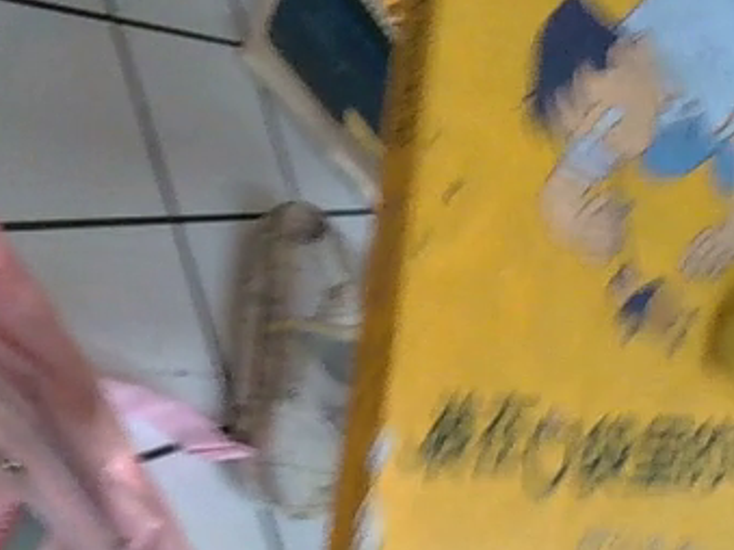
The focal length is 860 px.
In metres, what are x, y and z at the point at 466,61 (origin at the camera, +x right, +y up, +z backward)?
(0.020, 0.044, -0.188)

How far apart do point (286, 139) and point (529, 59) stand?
31.3 centimetres

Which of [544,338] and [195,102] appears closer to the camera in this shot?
[544,338]

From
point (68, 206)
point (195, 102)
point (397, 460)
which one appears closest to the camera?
point (397, 460)

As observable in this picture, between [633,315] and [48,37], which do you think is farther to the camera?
[48,37]

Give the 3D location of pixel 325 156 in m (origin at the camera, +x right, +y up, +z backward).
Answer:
(-0.026, 0.070, -0.524)

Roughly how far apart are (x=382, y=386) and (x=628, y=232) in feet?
0.228

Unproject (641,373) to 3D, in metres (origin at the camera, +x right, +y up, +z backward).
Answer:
(0.061, -0.022, -0.196)

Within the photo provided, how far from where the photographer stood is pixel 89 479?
248 millimetres

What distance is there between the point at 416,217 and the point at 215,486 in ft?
0.737

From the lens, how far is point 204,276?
1.318 ft

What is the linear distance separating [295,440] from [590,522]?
197 millimetres

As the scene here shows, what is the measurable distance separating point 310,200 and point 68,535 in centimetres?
29.2

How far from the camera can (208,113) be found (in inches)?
17.46

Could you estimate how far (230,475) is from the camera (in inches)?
14.66

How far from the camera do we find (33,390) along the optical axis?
0.786ft

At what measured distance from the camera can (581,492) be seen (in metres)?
0.186

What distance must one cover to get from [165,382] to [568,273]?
0.713 feet

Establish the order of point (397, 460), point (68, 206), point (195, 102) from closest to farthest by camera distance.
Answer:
point (397, 460), point (68, 206), point (195, 102)

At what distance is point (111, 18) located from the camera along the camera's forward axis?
0.407 meters

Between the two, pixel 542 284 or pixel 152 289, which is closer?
pixel 542 284

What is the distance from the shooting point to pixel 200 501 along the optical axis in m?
0.353

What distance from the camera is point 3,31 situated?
13.77 inches
